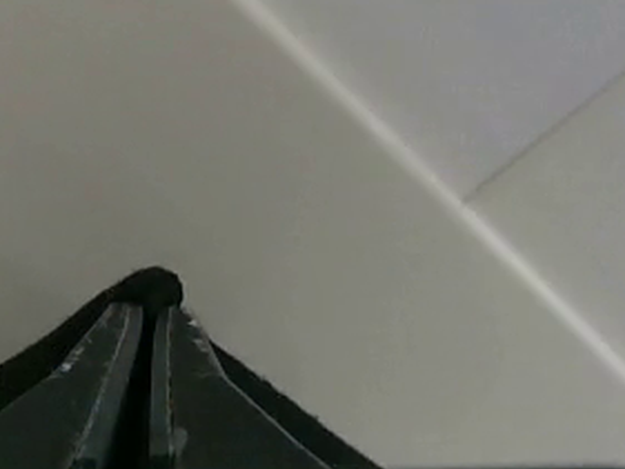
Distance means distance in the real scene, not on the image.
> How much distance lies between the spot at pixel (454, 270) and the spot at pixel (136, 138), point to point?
10 inches
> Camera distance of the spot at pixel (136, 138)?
22 inches
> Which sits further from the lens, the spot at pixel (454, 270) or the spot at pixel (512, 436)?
The spot at pixel (512, 436)
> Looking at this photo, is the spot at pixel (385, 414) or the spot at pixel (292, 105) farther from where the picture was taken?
The spot at pixel (385, 414)
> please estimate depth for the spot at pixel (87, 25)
20 inches
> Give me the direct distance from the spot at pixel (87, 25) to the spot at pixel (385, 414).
16 inches
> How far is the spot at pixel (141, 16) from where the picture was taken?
20 inches
